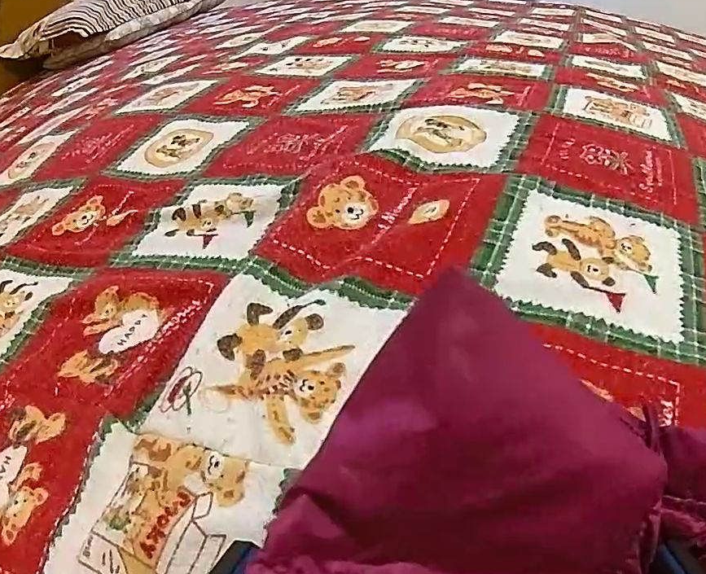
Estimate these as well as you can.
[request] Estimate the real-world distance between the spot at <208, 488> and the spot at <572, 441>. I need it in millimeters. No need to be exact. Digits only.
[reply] 95
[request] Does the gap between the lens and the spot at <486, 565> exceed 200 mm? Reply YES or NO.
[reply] NO
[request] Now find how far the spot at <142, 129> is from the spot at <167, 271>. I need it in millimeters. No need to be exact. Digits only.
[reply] 227
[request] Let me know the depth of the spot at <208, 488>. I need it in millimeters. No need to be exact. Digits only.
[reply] 125
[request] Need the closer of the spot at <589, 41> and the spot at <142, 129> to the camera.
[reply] spot at <142, 129>
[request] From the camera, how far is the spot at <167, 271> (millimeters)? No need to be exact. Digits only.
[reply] 221
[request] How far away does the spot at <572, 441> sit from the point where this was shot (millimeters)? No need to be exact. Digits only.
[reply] 82
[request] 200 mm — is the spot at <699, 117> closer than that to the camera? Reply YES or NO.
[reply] NO
